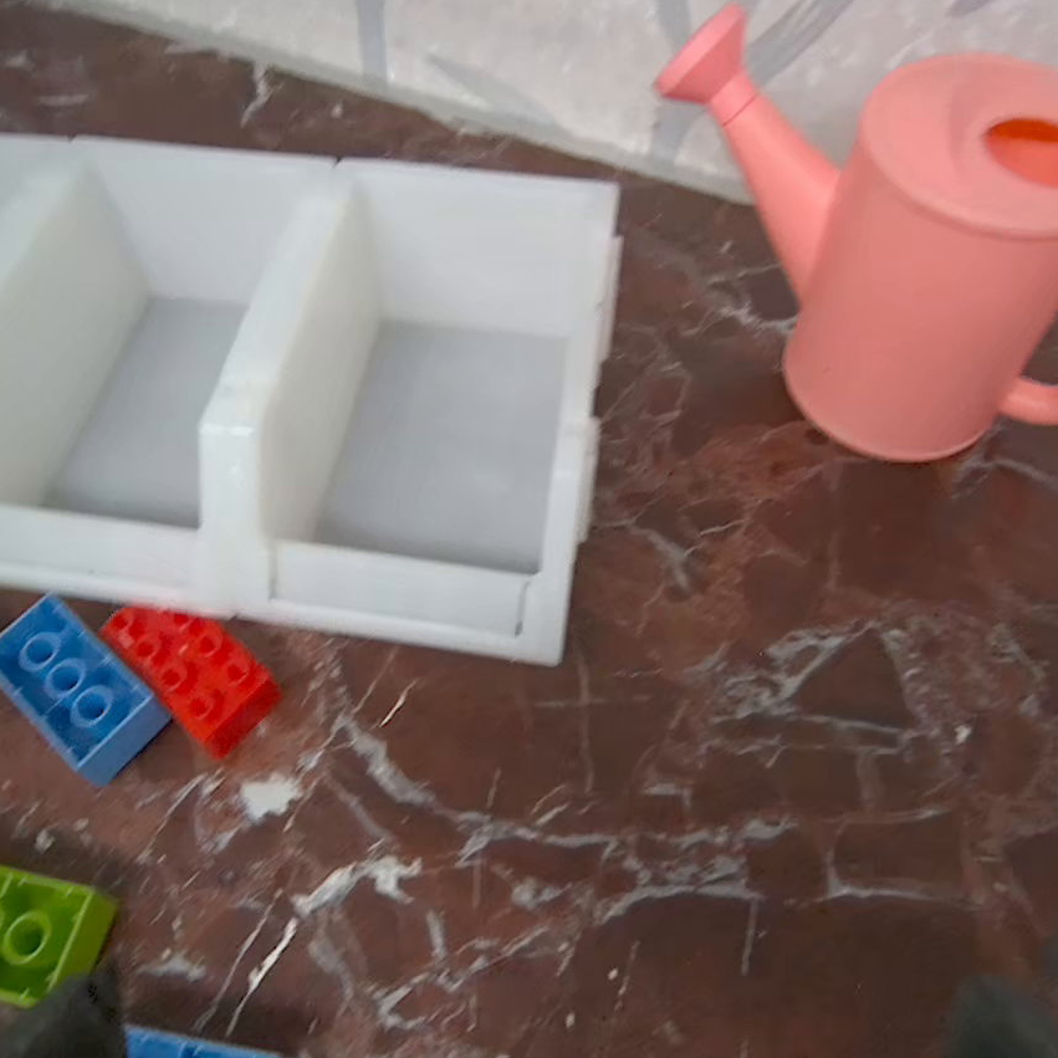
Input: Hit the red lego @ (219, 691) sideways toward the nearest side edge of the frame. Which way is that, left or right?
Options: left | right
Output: left
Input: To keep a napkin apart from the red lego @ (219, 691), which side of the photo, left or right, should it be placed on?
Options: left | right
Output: right
